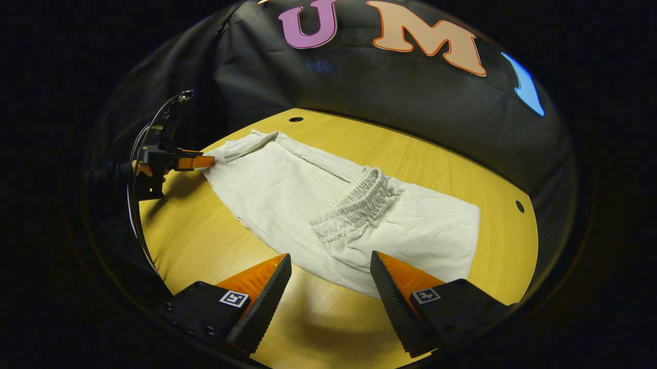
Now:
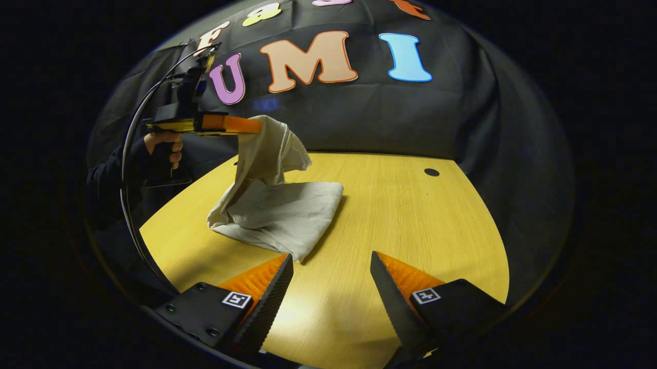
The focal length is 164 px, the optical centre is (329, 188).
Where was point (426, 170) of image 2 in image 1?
[516, 202]
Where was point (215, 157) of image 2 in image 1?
[262, 107]
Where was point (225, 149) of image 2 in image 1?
[277, 100]
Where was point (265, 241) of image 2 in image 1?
hidden
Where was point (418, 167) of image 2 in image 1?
[509, 193]
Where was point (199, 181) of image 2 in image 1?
[234, 134]
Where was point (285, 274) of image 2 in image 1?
on the gripper
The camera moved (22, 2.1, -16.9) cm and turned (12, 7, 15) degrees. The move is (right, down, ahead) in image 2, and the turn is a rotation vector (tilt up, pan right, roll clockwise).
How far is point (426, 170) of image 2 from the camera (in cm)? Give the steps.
Match in image 1: (516, 202)
Lens distortion: too large to triangulate
Estimated depth: about 49.3 cm
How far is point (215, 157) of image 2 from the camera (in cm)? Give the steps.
Match in image 1: (262, 107)
Lens distortion: too large to triangulate
Estimated depth: about 80.2 cm
